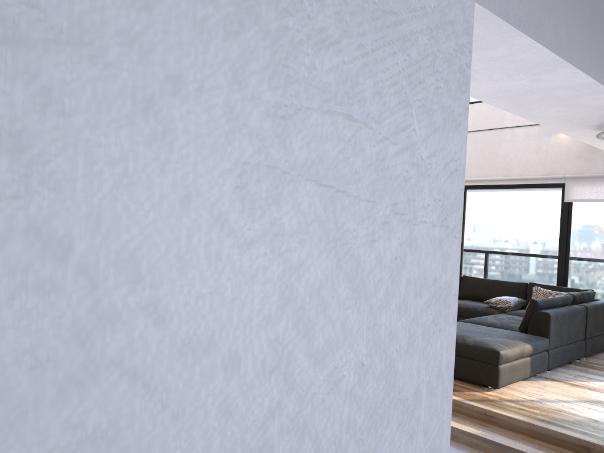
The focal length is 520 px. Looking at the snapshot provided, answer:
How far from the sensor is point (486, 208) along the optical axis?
312 inches

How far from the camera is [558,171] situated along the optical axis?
7.09m

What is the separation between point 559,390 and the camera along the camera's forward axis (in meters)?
4.48

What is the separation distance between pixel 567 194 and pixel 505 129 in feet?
4.40

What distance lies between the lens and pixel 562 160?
7060 mm

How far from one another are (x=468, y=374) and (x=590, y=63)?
2.89m

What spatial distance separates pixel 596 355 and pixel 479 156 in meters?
3.33

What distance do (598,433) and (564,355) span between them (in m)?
1.88

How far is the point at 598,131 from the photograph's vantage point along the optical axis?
11.9 ft

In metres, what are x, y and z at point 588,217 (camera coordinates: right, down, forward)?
(3.77, -0.23, 6.88)

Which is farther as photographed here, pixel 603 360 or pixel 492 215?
pixel 492 215

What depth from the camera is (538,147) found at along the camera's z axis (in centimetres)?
730

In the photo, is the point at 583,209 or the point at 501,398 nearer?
the point at 501,398

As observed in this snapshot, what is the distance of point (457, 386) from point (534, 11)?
10.7 ft

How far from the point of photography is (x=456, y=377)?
181 inches

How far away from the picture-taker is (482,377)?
441cm

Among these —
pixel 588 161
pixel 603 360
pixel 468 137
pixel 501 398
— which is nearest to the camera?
pixel 501 398

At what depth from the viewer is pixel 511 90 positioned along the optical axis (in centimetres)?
272

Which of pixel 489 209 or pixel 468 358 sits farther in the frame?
pixel 489 209

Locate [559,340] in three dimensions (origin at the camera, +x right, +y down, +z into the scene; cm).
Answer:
(254, 105, 517)

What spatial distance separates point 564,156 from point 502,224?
128 centimetres

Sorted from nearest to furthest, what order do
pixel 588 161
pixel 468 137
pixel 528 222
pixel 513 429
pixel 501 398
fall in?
pixel 513 429 < pixel 501 398 < pixel 588 161 < pixel 528 222 < pixel 468 137

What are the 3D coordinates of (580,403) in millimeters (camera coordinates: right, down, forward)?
(2203, 1337, 4134)
